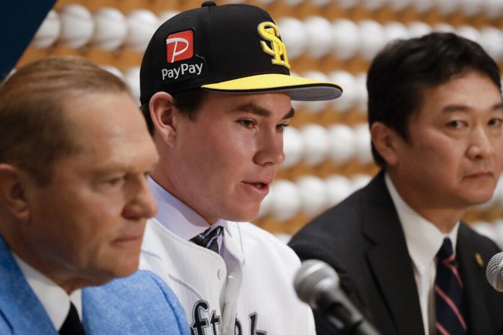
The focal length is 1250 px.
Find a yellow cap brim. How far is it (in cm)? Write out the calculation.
Position in the image: (279, 85)
Edge pixels: (202, 85), (341, 90)
Apparent size = sqrt((341 - 202)^2 + (90 - 85)^2) = 139 px
True size: about 17.7 cm
Distance from the camera = focal length * true size / apparent size = 1250 * 17.7 / 139 = 159.2 cm
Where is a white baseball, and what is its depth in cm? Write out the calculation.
Position in the image: (76, 26)
Edge pixels: (75, 5), (76, 48)
Apparent size = sqrt((76 - 75)^2 + (48 - 5)^2) = 43 px
True size: about 7.2 cm
Distance from the camera = focal length * true size / apparent size = 1250 * 7.2 / 43 = 209.3 cm
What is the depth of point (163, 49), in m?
1.626
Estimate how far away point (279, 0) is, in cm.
248.0
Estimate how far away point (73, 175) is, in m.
1.238
